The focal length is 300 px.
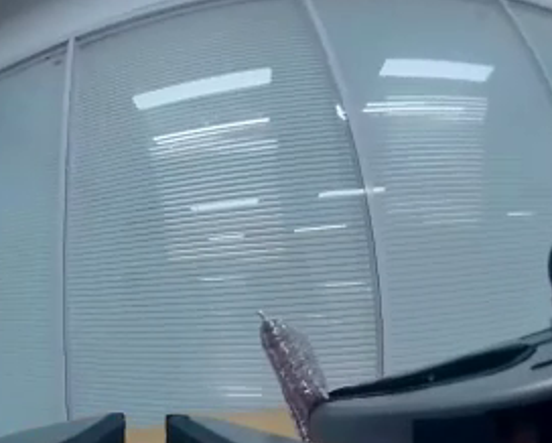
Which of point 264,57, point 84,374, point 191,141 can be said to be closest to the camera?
point 84,374

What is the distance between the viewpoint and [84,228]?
972 mm

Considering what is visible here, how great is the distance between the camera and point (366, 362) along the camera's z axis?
3.094ft

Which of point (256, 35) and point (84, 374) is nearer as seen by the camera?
point (84, 374)

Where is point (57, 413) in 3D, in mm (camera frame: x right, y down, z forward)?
(-725, 700, 761)

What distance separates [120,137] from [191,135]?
28.7cm

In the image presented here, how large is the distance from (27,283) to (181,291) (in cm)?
64.1

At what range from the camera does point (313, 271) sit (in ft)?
3.30

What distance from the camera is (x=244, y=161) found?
1.09 meters

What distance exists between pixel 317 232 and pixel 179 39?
0.99 meters

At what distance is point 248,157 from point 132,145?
44.0cm

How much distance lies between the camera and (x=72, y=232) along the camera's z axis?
96.2 centimetres

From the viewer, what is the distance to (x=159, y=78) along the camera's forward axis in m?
1.17

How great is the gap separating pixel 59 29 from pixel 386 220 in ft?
5.73

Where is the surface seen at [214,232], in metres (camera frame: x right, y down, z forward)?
(-0.198, 0.035, 1.010)

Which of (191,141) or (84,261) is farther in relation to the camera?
(191,141)

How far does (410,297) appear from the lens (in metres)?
1.01

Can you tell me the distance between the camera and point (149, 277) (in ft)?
3.11

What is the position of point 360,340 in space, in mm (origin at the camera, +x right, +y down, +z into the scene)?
(275, 352, 960)

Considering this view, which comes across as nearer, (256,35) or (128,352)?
(128,352)

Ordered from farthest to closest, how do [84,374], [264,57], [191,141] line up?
1. [264,57]
2. [191,141]
3. [84,374]

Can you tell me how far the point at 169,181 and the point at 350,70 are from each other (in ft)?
2.66

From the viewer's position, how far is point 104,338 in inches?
34.22
